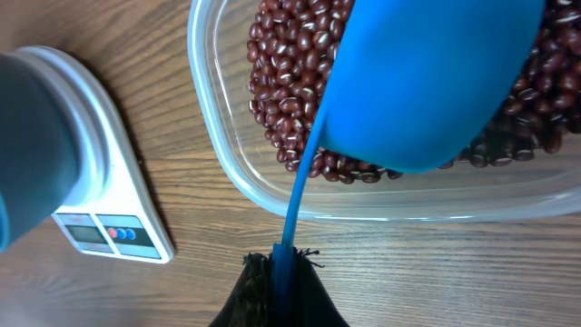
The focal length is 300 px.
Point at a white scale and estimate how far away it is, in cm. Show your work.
Location: (107, 219)
Edge pixels: (37, 46), (123, 258)
Size in pixels = sqrt((123 - 37)**2 + (258 - 46)**2) = 229 px
Actual size ~ 21.5 cm
Depth = focal length * actual size / size in pixels = 300 * 21.5 / 229 = 28.2 cm
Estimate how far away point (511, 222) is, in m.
0.170
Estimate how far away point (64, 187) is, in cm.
22.9
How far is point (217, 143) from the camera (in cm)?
13.8
